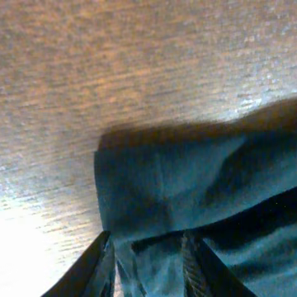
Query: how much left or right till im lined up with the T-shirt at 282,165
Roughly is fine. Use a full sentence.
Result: To line the gripper up with the T-shirt at 282,165, it needs to move 5 cm right.
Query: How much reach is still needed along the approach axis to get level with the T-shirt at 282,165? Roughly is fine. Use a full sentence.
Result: In the pointing direction, the distance still to close between the jaws and the T-shirt at 282,165 is 2 cm.
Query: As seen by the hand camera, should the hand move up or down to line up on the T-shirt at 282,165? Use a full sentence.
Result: In my own camera frame, to point at the T-shirt at 282,165 I have to go up.
